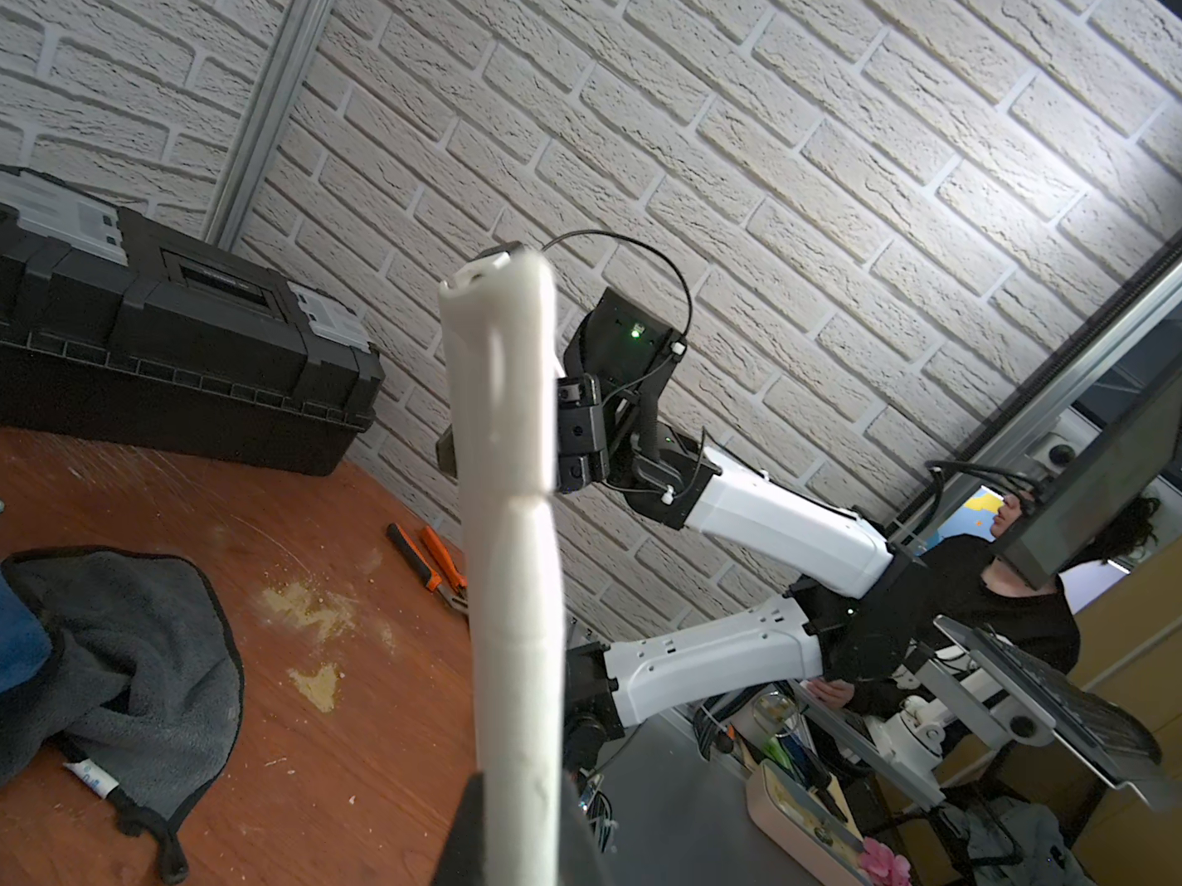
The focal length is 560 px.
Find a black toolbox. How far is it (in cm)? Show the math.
Position in the image: (123, 333)
Edge pixels: (144, 445), (184, 234)
Size in pixels = sqrt((184 - 144)**2 + (445 - 234)**2) = 215 px
Actual size ~ 21.9 cm
Distance = focal length * actual size / size in pixels = 560 * 21.9 / 215 = 57.0 cm
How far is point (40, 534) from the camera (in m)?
0.472
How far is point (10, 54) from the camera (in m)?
0.509
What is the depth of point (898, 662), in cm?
49.9
